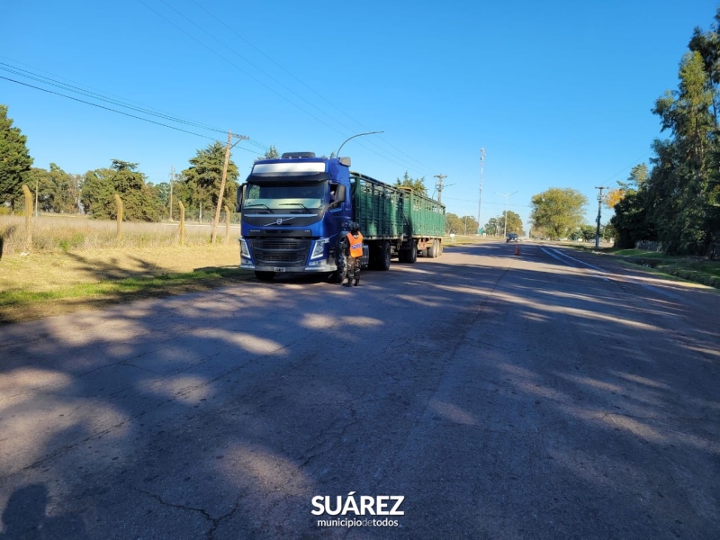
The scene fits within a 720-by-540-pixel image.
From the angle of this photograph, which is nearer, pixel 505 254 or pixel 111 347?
pixel 111 347

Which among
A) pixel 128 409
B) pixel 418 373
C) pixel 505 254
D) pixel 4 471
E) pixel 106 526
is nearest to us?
pixel 106 526

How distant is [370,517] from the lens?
9.29ft

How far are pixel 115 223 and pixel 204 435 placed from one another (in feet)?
79.1

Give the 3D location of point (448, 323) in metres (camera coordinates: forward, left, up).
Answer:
(8.55, -1.55, -0.94)

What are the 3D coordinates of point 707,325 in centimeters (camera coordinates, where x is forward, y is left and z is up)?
(995, -708, -113)

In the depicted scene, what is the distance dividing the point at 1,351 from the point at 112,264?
13105 mm

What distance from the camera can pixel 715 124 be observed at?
4000 centimetres

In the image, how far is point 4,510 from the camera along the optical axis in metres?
2.79

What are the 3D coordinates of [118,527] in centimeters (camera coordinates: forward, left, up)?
(265, 131, -140)

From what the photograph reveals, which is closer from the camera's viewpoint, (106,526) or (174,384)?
(106,526)

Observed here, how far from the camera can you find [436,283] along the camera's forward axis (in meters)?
15.2

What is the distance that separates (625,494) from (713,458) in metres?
1.12

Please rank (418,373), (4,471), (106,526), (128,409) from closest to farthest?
1. (106,526)
2. (4,471)
3. (128,409)
4. (418,373)

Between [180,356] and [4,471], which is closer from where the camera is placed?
[4,471]

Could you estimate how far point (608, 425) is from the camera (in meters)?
4.25

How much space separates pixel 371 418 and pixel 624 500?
1934 mm

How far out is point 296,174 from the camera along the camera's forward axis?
44.0ft

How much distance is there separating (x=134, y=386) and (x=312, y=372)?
1820mm

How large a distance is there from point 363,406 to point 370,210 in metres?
13.3

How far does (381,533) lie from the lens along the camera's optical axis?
8.80 ft

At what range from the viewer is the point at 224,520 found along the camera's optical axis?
107 inches

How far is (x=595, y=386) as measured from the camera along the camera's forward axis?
17.4 feet
